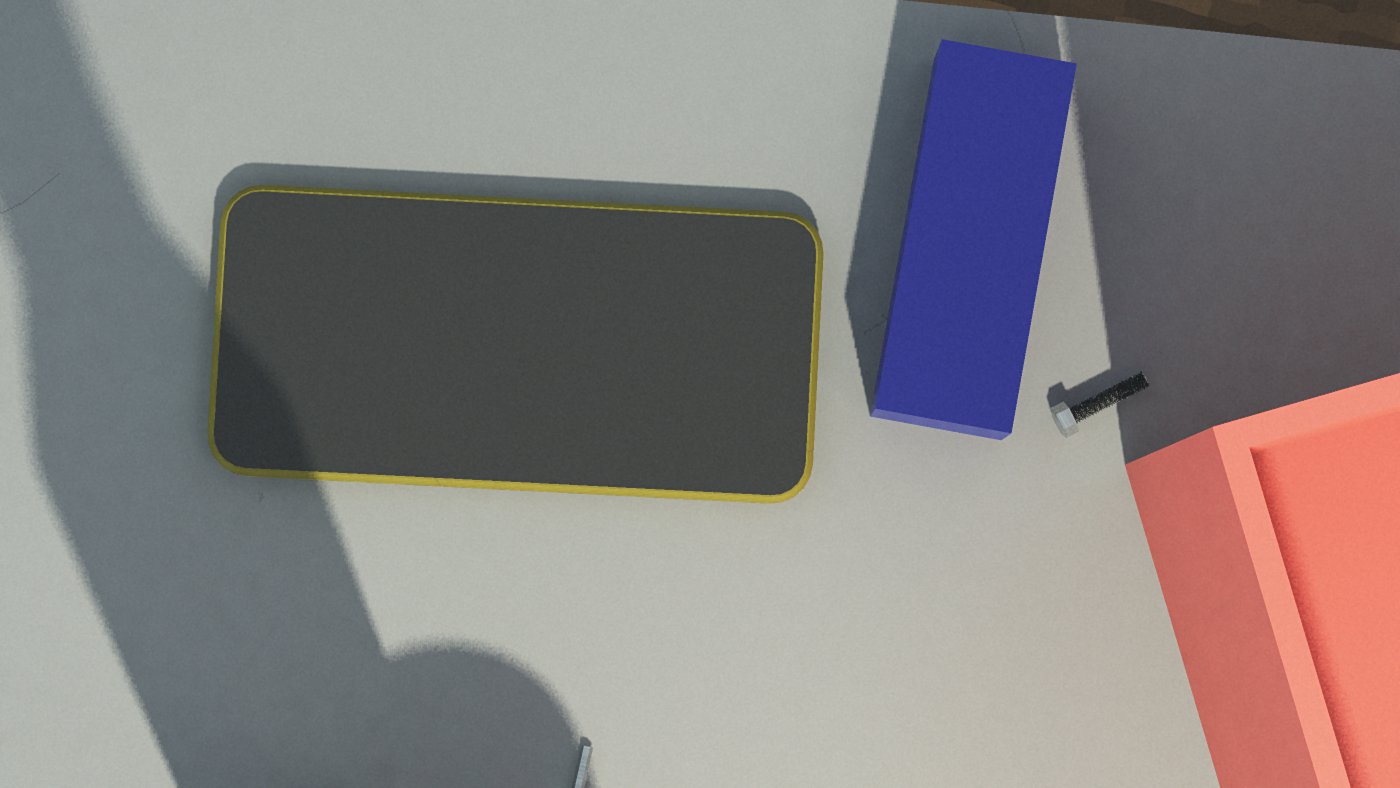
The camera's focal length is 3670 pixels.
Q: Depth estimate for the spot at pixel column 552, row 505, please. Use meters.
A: The spot at pixel column 552, row 505 sits about 0.981 meters away.
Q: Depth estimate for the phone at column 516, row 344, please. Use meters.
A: The phone at column 516, row 344 sits about 0.975 meters away.
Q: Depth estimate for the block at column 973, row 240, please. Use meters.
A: The block at column 973, row 240 sits about 0.953 meters away.
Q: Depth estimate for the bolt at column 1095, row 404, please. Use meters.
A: The bolt at column 1095, row 404 sits about 0.977 meters away.
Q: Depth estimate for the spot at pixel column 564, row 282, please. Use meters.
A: The spot at pixel column 564, row 282 sits about 0.976 meters away.
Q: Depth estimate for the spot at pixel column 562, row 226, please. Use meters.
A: The spot at pixel column 562, row 226 sits about 0.977 meters away.
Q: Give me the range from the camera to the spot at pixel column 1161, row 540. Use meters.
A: I'd estimate 0.951 meters.
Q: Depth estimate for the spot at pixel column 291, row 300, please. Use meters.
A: Roughly 0.976 meters from the viewpoint.
